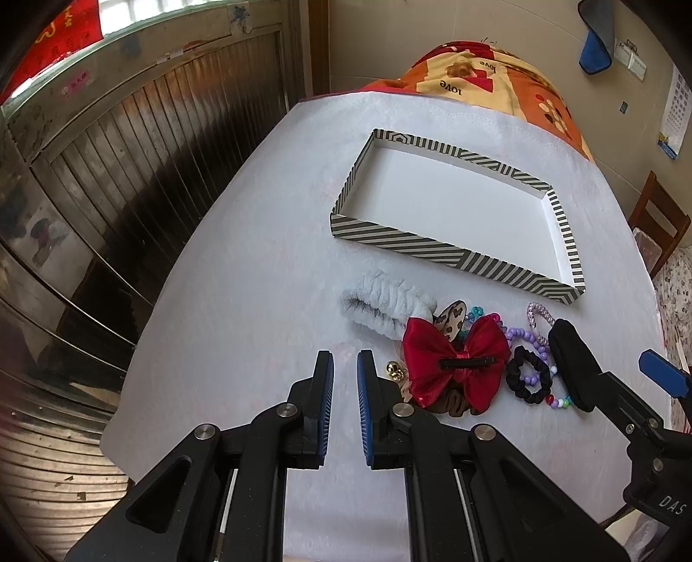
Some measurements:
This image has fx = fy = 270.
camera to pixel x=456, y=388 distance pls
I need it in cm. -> It's roughly 19.4 cm from the lens.
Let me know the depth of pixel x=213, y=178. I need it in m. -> The camera is 0.446 m from pixel x=213, y=178.
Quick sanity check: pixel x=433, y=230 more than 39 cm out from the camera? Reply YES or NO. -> NO
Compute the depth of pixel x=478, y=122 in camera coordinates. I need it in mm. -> Pixel x=478, y=122 sits about 402 mm away.
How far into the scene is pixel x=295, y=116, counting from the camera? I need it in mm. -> Roughly 449 mm from the viewpoint.
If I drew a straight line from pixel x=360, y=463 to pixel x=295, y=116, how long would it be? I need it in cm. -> Estimated: 57.2 cm.
